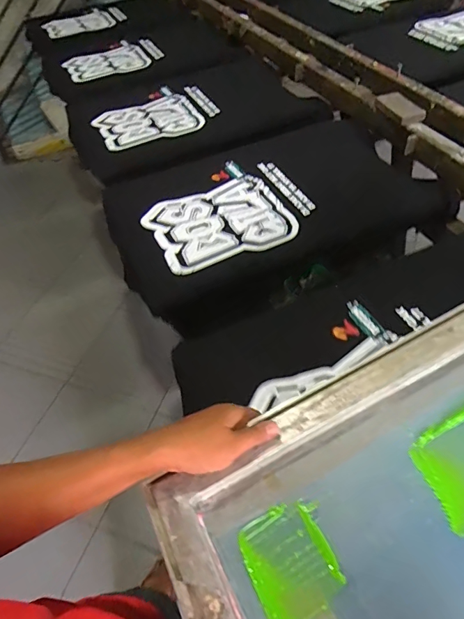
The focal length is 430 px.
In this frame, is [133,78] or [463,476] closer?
[463,476]

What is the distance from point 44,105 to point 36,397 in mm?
1622

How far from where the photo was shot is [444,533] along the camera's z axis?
42.0 centimetres

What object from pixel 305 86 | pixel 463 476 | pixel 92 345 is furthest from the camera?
pixel 92 345

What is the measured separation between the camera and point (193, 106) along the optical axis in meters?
1.153

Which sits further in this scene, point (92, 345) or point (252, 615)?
point (92, 345)

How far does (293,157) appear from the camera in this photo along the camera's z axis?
43.45 inches

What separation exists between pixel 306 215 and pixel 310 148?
1.134 feet

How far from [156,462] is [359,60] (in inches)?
48.26

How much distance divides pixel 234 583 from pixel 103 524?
3.438 feet

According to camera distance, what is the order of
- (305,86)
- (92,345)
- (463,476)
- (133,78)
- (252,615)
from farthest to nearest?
(92,345) → (133,78) → (305,86) → (463,476) → (252,615)

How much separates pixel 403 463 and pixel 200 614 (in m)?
0.240

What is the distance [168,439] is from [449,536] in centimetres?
28.0

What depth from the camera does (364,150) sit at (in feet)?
3.620

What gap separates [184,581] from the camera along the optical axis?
404mm

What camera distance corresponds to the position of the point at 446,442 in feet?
1.516

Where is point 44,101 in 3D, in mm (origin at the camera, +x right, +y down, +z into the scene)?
(-1029, -1140, 2323)

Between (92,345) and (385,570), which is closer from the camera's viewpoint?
(385,570)

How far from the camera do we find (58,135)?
254.0 cm

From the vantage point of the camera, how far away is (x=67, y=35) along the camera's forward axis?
5.256 ft

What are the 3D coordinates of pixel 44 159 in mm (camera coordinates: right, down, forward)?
(-1143, -915, 2597)

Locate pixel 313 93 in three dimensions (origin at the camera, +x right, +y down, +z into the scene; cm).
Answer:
(23.0, -61.3, 120.3)

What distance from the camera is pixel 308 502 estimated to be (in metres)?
0.450
